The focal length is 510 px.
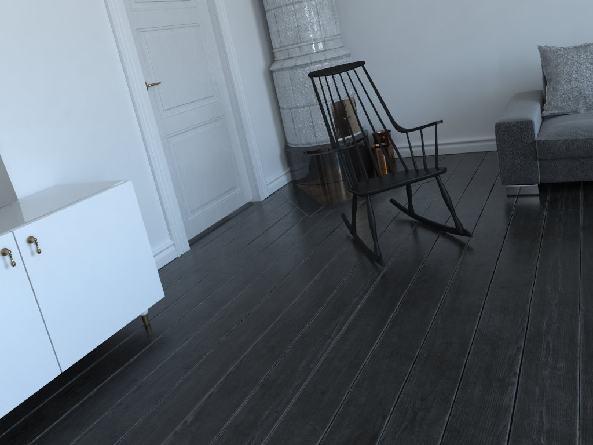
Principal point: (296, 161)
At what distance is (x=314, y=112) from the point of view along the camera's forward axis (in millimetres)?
4240

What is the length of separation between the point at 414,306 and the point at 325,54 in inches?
97.9

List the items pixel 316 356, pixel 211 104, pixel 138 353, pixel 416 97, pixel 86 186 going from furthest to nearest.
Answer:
pixel 86 186 > pixel 416 97 > pixel 211 104 > pixel 138 353 > pixel 316 356

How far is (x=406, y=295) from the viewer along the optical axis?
7.56ft

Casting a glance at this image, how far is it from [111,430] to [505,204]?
2.42 m

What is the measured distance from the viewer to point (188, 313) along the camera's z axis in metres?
2.58

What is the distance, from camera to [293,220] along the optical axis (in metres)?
3.61

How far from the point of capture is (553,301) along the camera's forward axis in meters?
2.02

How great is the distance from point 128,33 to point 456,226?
224 centimetres

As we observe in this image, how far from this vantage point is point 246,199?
4203 mm

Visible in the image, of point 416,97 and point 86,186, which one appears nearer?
point 416,97

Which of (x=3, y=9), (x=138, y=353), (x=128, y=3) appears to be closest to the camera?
(x=138, y=353)

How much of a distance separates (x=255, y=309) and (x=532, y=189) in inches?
73.1

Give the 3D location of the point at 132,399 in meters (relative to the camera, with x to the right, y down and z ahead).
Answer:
(-0.63, 0.92, 1.97)

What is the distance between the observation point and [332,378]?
6.07ft

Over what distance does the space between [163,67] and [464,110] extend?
2478 millimetres

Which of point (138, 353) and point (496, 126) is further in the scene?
point (496, 126)

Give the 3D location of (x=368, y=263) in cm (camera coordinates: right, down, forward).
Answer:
(38, 54, 270)

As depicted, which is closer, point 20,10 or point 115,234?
point 115,234

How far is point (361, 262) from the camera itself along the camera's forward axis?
8.95ft

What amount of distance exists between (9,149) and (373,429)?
6.79ft

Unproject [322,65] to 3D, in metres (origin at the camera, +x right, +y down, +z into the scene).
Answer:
(0.21, -0.78, 4.16)

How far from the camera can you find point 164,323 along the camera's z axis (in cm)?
252
